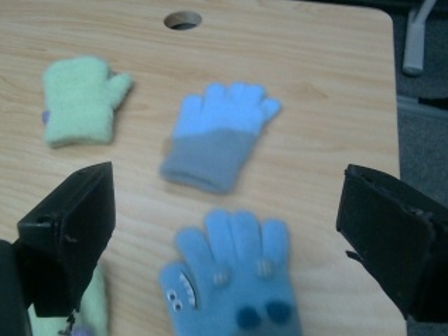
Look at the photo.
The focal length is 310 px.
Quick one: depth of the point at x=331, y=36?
About 371 millimeters from the camera.
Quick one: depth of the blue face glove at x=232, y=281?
About 189 millimeters from the camera.
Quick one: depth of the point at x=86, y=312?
About 179 millimeters from the camera.
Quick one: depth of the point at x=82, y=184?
About 77 millimeters from the camera.
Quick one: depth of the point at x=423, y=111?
About 1183 millimeters from the camera.
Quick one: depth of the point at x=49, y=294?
About 65 millimeters from the camera.
